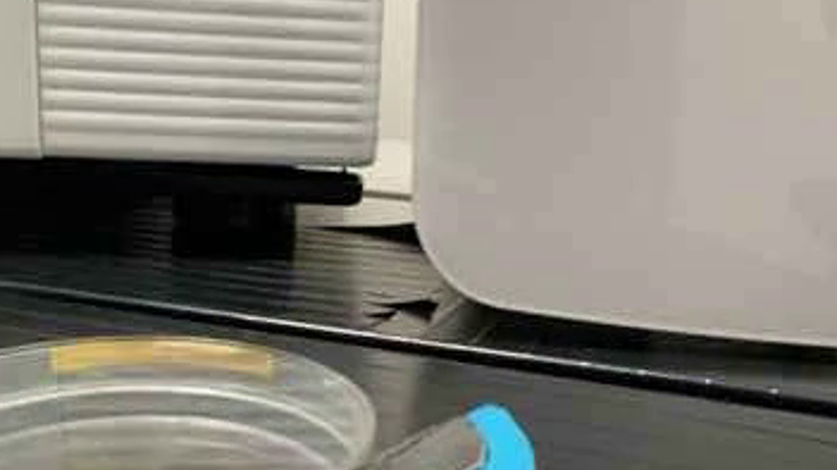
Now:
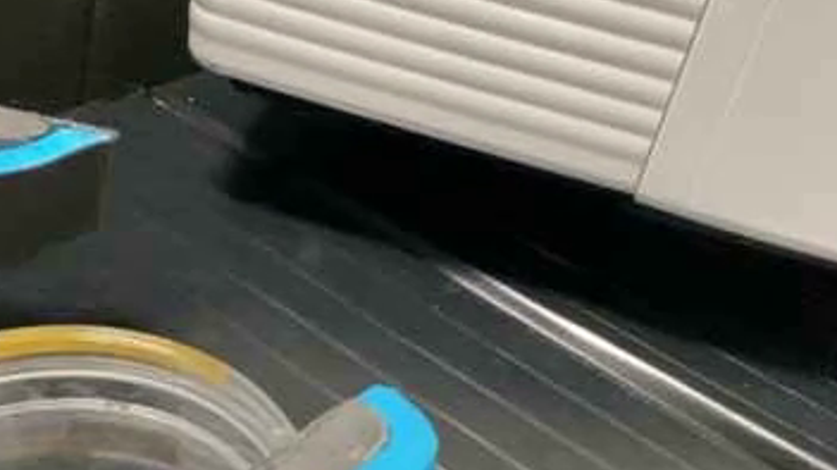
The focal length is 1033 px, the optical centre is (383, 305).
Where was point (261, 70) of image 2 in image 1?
out of view
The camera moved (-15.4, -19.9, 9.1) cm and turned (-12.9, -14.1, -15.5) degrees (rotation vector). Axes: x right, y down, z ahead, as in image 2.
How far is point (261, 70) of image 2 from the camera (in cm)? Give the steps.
Match in image 1: out of view, so can't triangulate
Estimated depth ≈ 28.3 cm
